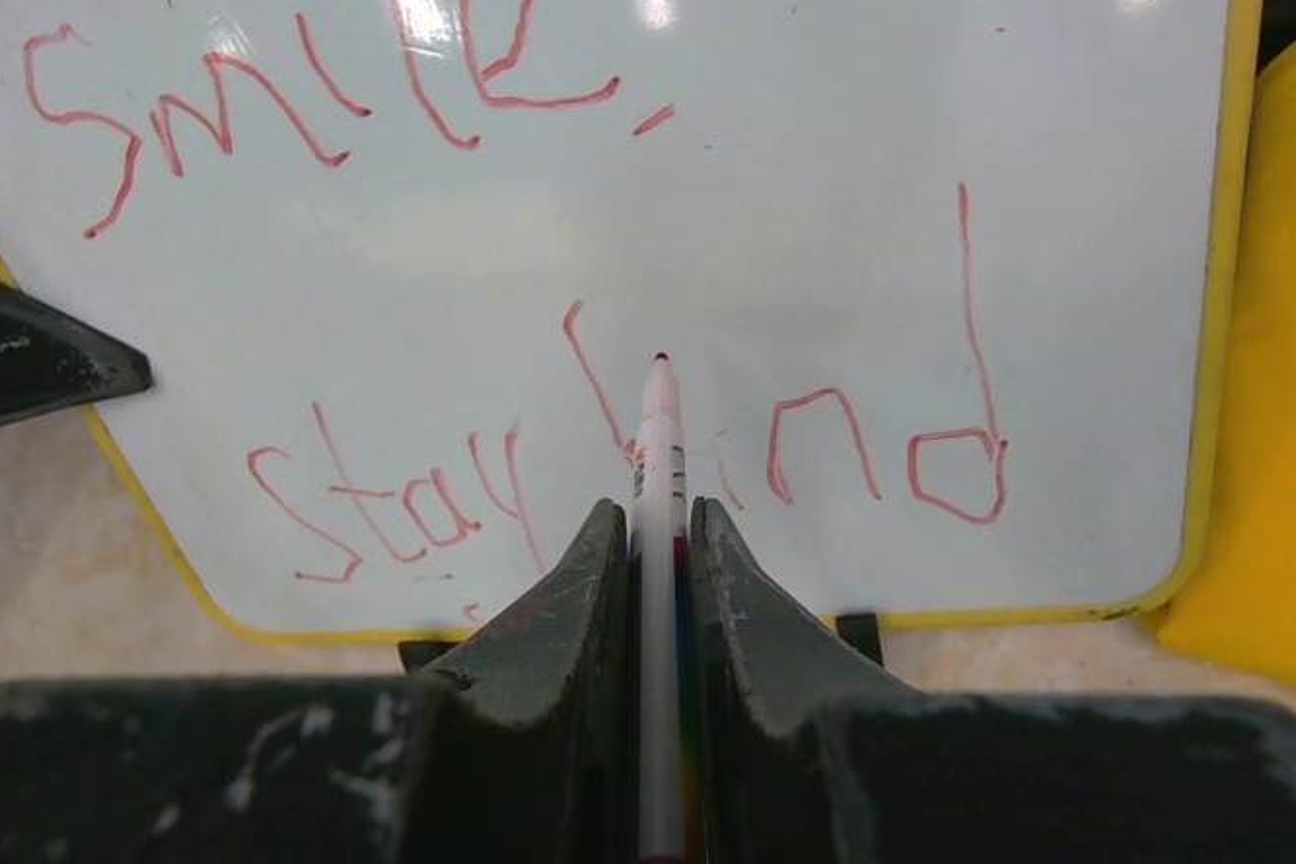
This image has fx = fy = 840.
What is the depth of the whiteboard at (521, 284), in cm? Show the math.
Real size ~ 34.8 cm
Opposite edges: (20, 284), (1224, 284)
Size in the image = 1224 - 20 = 1204 px
Distance from the camera = focal length * real size / size in the image = 840 * 34.8 / 1204 = 24.3 cm
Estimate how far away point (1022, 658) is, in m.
0.287
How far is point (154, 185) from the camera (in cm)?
24.0
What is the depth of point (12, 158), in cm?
24.3
